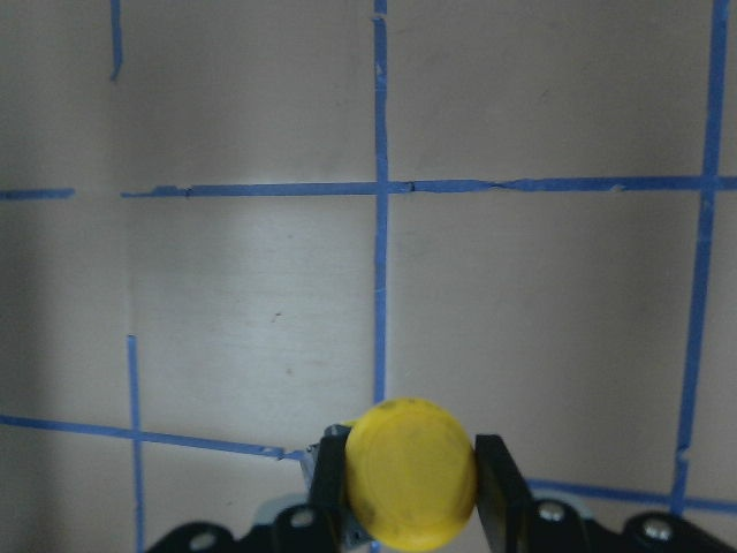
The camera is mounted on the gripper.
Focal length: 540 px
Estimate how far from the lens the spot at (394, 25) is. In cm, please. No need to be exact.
42 cm
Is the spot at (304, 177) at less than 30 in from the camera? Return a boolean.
True
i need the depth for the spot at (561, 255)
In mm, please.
413 mm
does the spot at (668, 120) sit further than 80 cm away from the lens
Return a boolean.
False
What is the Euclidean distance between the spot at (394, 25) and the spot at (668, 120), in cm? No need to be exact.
22 cm
